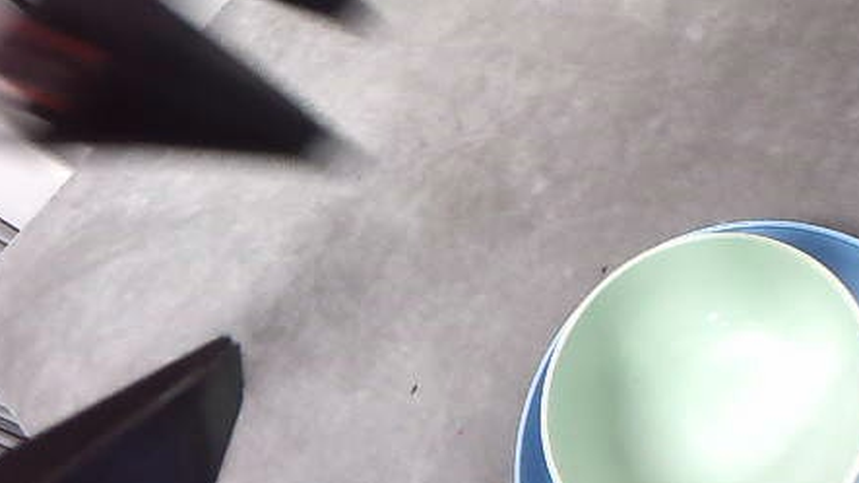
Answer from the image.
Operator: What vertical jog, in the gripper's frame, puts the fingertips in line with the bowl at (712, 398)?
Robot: 17.0 cm down.
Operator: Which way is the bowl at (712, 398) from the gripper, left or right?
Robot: Right.
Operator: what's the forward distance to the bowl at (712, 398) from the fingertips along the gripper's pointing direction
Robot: 21.7 cm.
